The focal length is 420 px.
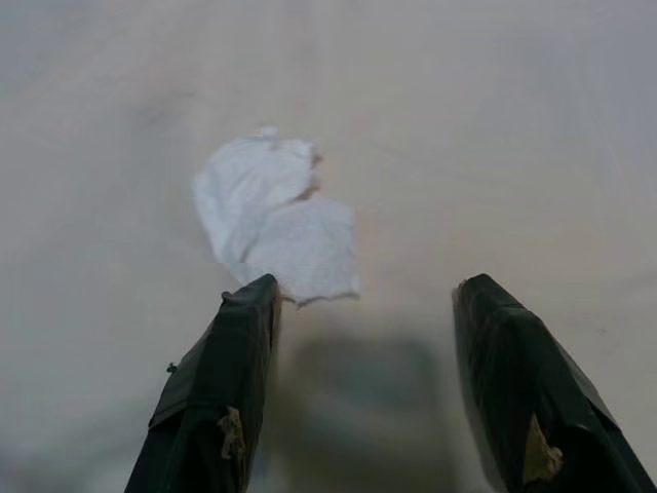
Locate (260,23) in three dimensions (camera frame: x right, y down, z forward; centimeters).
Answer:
(-3.1, -9.7, 18.1)

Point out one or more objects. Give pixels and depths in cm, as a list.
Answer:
- tissue (272,221): 11.9 cm

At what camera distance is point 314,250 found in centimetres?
11.3

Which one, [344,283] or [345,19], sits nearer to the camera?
[344,283]

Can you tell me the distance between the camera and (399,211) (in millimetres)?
120

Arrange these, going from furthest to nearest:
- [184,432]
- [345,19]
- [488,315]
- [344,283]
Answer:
[345,19], [344,283], [488,315], [184,432]

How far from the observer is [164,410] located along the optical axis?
0.068m

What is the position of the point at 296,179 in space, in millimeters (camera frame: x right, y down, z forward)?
(-10, -19, 126)

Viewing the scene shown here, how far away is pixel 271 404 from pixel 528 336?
5.8cm

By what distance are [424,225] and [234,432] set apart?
75mm

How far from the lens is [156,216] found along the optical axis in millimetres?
125

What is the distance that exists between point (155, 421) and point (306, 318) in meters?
0.044

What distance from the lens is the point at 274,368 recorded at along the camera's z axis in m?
0.096

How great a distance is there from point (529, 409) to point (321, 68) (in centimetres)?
13.8

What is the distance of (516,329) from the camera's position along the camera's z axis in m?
0.074

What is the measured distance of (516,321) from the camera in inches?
2.98

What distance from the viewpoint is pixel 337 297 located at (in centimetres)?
10.6

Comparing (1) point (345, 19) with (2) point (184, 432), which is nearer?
(2) point (184, 432)
